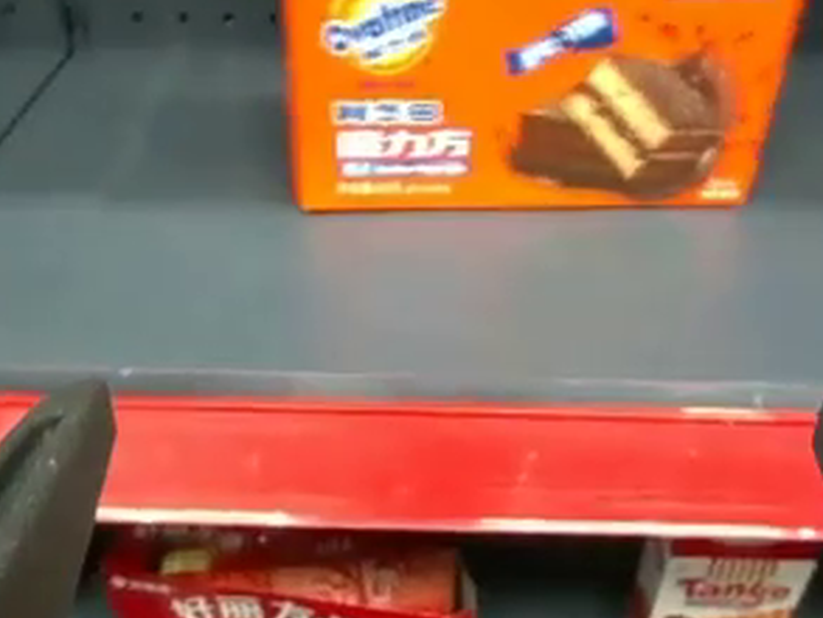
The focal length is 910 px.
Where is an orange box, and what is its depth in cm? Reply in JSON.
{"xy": [526, 74], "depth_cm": 31.6}
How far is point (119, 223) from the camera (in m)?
0.344
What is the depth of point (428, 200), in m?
0.346
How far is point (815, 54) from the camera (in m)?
0.479
